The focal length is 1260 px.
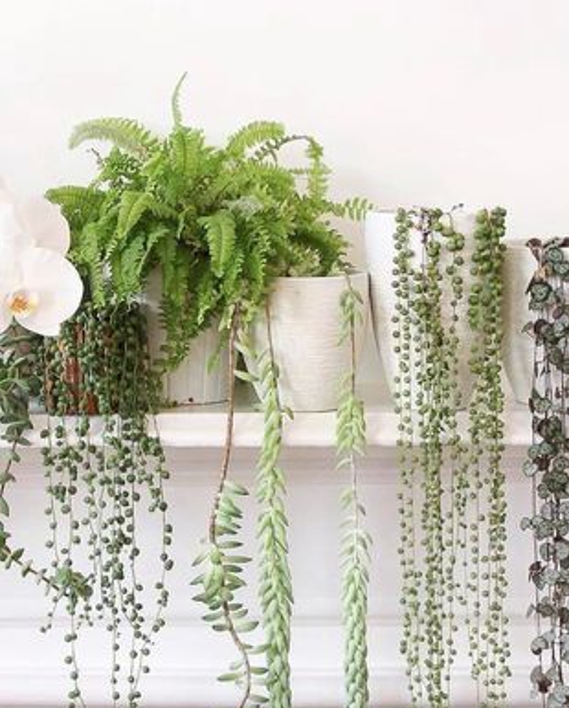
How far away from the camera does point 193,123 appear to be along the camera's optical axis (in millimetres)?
1520

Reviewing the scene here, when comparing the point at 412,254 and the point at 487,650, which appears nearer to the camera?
the point at 412,254

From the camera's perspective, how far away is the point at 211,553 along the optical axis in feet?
4.33

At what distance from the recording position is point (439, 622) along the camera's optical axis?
4.52 ft

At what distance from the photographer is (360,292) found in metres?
1.36

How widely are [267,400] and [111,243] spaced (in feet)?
0.76

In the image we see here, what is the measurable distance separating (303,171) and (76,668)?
628 millimetres

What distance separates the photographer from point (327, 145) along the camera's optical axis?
60.7 inches

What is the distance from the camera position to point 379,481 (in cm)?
154

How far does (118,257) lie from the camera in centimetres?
127

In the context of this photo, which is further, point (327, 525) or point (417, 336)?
point (327, 525)

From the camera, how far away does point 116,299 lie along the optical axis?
127 cm

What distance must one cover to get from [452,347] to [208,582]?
0.35 metres

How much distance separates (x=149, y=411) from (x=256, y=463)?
0.23m

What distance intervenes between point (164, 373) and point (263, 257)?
163 mm

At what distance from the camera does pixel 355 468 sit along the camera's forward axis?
146cm

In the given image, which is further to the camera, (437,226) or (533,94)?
(533,94)

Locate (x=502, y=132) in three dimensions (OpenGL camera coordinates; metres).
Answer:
(0.26, 0.27, -1.56)

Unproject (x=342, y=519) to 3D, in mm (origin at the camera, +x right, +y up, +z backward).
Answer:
(69, -200, -1539)

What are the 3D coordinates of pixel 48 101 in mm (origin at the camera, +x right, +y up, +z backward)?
(-287, 307, -1516)

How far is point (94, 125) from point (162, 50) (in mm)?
217
